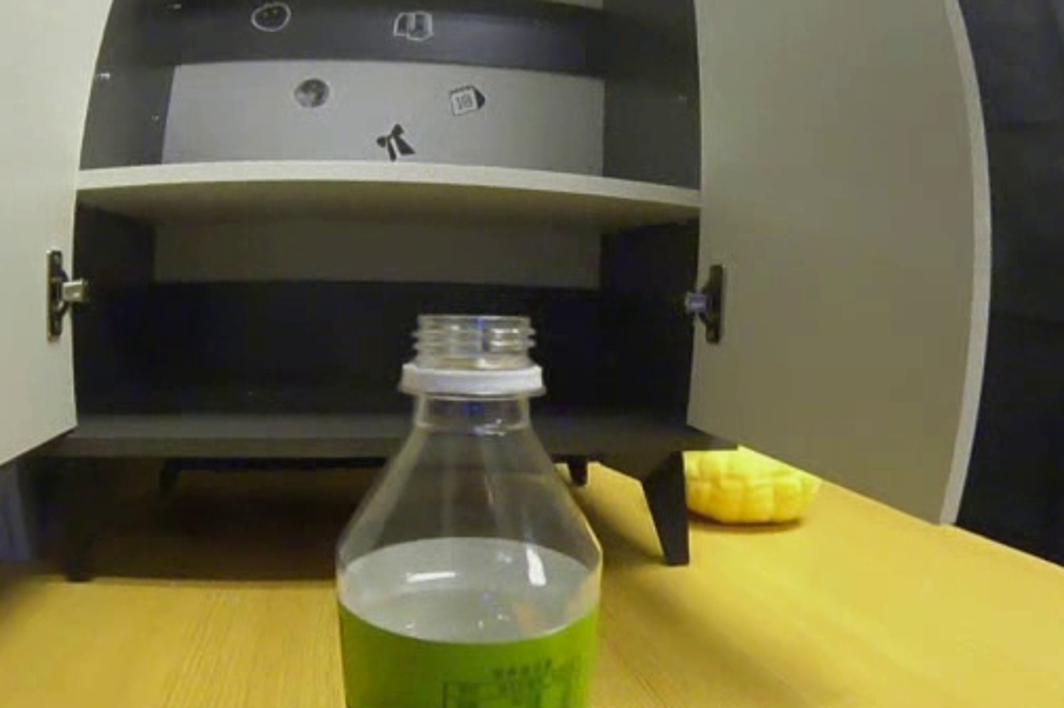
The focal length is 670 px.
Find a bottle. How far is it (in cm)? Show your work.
Pixel: (470, 542)
Endpoints: (340, 627), (595, 627)
Size in pixels = 595 - 340 = 255 px
Physical size ≈ 5.8 cm
Depth = focal length * physical size / size in pixels = 670 * 5.8 / 255 = 15.2 cm
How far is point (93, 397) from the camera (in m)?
0.455
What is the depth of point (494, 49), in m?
0.661
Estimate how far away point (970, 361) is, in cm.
24.6
